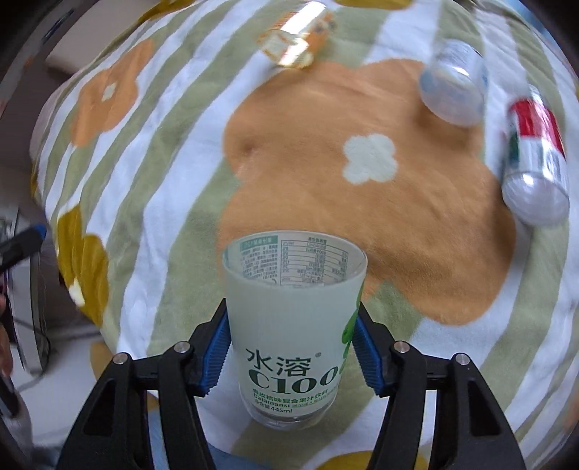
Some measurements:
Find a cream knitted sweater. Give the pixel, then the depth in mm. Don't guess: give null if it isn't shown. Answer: null
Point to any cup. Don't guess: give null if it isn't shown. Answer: column 293, row 325
